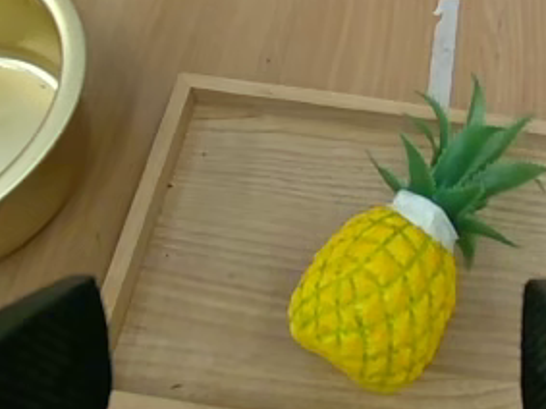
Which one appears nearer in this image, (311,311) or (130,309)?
(311,311)

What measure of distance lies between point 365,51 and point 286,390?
0.185 metres

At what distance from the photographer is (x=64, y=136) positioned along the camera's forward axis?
321 mm

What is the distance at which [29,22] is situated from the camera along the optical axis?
385 mm

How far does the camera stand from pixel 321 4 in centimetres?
42.1

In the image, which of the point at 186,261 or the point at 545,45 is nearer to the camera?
the point at 186,261

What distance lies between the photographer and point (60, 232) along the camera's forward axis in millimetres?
377

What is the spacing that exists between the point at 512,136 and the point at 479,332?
8.7cm

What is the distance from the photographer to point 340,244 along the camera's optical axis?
11.66 inches

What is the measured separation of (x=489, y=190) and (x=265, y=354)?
0.384 ft

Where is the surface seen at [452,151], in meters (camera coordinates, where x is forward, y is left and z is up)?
(0.299, -0.073, 0.021)

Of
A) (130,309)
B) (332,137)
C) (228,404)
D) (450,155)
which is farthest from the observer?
(332,137)

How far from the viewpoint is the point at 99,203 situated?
1.253ft

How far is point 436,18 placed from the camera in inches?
16.05

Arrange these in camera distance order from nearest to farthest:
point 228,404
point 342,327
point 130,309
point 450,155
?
point 342,327 < point 450,155 < point 228,404 < point 130,309

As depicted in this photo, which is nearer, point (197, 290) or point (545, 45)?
point (197, 290)

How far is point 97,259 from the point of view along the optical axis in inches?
14.51

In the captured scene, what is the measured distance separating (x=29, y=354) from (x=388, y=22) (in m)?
0.344

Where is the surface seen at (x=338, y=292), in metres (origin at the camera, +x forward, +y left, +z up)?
(0.280, -0.025, -0.032)

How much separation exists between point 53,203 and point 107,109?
63 millimetres

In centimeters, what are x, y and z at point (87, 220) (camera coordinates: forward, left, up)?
(37.8, 8.6, -0.7)

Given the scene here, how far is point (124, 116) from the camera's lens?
40.2 cm
